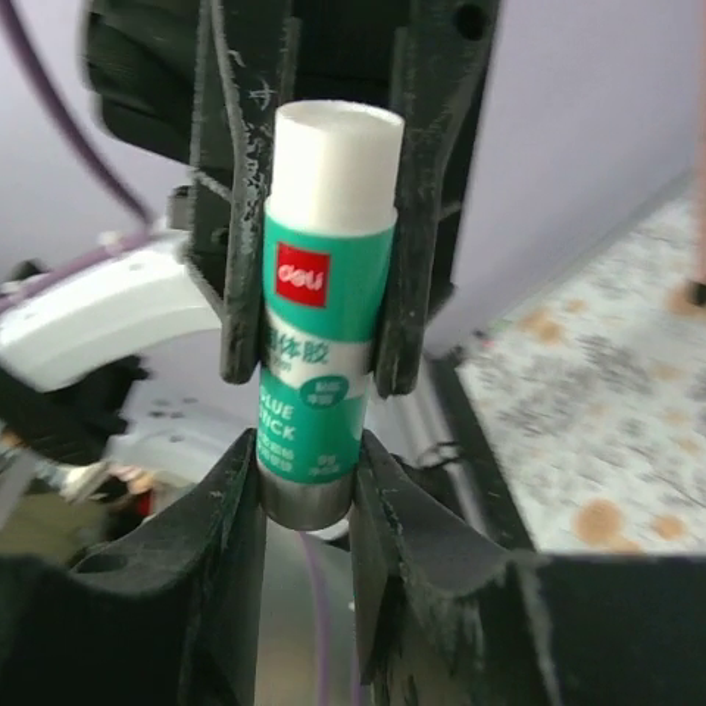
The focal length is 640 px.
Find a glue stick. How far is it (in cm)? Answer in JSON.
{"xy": [339, 138], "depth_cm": 8.3}
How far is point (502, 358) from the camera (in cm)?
69.8
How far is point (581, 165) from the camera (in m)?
0.698
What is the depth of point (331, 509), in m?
0.122
